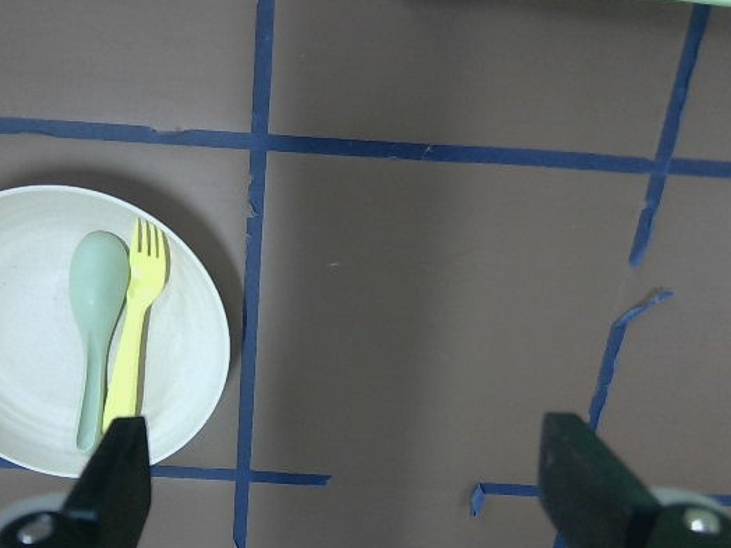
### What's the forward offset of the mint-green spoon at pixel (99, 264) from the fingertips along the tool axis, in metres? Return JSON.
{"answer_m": 0.237}

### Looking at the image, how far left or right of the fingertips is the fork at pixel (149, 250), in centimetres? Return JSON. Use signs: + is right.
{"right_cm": -10.6}

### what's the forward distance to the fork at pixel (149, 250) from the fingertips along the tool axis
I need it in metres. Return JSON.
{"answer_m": 0.241}

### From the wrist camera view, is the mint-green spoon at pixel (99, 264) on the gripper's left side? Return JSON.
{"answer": true}

